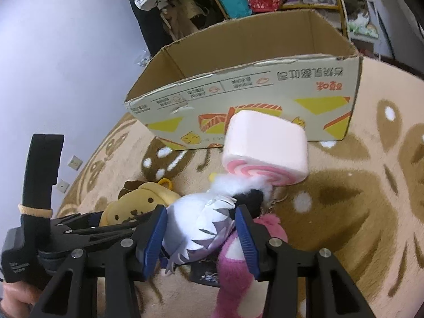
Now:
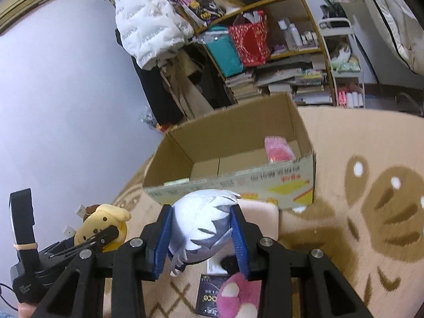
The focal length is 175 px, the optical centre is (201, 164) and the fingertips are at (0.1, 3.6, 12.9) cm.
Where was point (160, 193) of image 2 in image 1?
[146, 106]
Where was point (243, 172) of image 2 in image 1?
[267, 62]
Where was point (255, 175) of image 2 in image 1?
[285, 71]
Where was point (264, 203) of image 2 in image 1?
[290, 122]
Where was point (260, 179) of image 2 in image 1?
[291, 79]
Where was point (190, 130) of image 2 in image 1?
[190, 44]
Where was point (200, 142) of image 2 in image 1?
[202, 59]
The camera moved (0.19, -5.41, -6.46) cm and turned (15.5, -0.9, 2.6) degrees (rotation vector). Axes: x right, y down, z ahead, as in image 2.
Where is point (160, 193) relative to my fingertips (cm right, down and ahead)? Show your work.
Match in image 1: (146, 106)
Lens distortion: too large to triangulate
Estimated depth ≈ 25.2 cm
Right of the camera ≈ -6.1 cm
Down from the camera ≈ 4.2 cm
From the fingertips = (right, down, depth) - fingertips = (-6.1, 4.2, 25.2) - (0.1, 3.6, 12.9) = (-6.2, 0.6, 12.3) cm
Would closing now pinch that exact spot? no
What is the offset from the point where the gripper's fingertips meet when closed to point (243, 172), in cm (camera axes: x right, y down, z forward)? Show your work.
Match in image 1: (267, 62)
Lens distortion: too large to triangulate
Estimated depth ≈ 18.5 cm
Right of the camera = (x - centre x) × depth / focal length = (243 - 201) × 18.5 / 175 = 4.4 cm
Down from the camera = (y - centre y) × depth / focal length = (172 - 164) × 18.5 / 175 = 0.8 cm
From the fingertips = (right, down, depth) - fingertips = (4.4, 0.8, 18.5) - (0.1, 3.6, 12.9) = (4.3, -2.8, 5.6) cm
Would closing now pinch that exact spot? no
